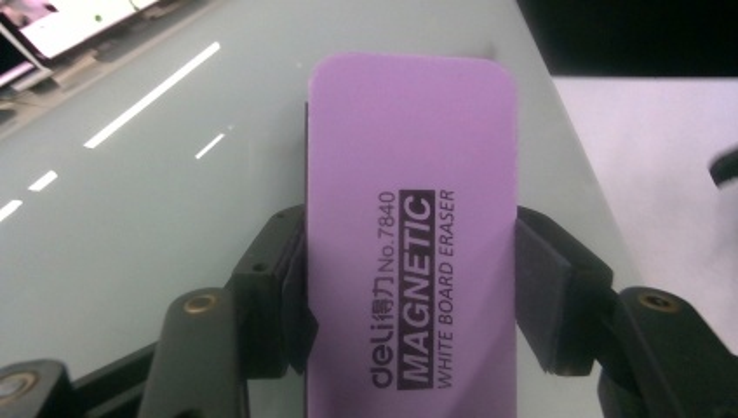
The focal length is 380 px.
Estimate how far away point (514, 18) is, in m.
0.162
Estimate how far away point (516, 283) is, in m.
0.082
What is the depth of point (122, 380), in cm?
6.1
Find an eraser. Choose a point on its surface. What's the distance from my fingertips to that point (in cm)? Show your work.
Where the fingertips would meet: pixel (401, 234), depth ~ 11.4 cm
Eraser: pixel (413, 126), depth ~ 8.0 cm
Forward = object depth - fingertip depth = 8.0 - 11.4 = -3.4 cm
Right of the fingertips ~ 0.0 cm
Down from the fingertips ~ -2.5 cm
Total distance = sqrt(forward**2 + right**2 + down**2) = sqrt((-3.4)**2 + 0.0**2 + (-2.5)**2) = 4.2 cm
